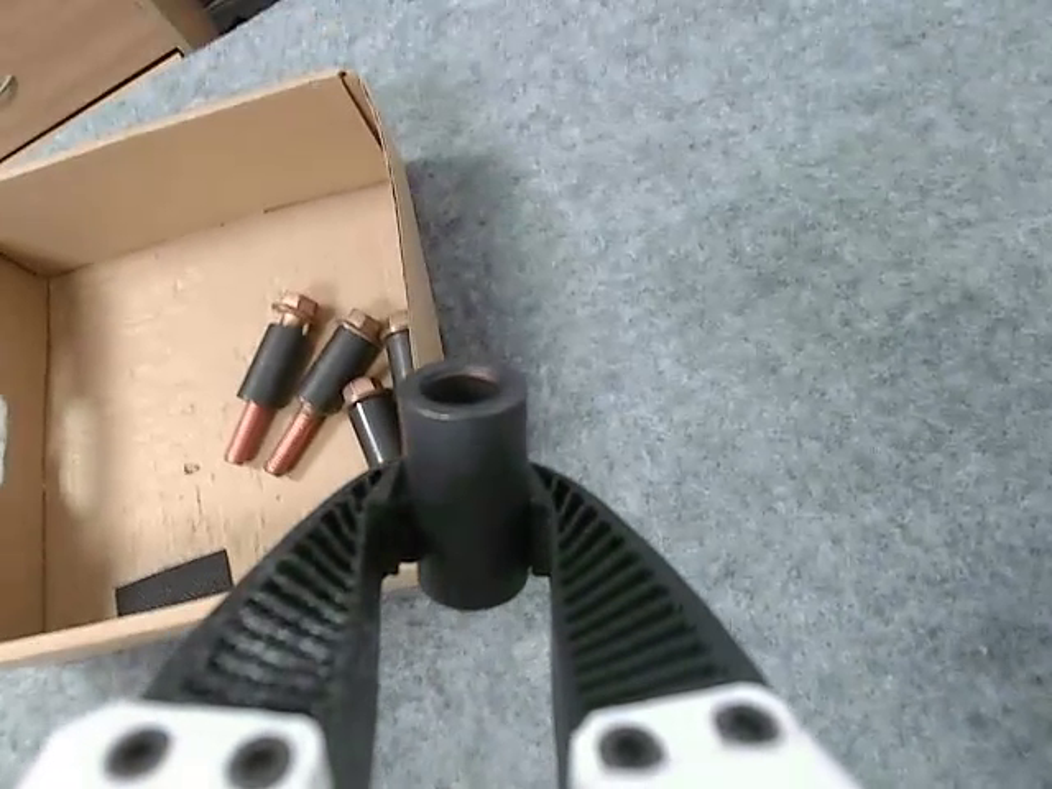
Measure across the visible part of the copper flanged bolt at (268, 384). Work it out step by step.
True size ~ 7.4 cm
Edges: (238, 463), (303, 296)
Apparent size = sqrt((303 - 238)**2 + (463 - 296)**2) = 179 px
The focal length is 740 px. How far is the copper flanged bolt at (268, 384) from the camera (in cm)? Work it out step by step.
Distance from the camera = focal length * true size / apparent size = 740 * 7.4 / 179 = 30.6 cm
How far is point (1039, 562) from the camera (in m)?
0.243
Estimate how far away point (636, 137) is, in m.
0.318
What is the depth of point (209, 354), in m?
0.334
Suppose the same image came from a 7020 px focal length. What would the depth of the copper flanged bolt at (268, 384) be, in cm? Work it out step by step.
Distance from the camera = focal length * true size / apparent size = 7020 * 7.4 / 179 = 290.2 cm
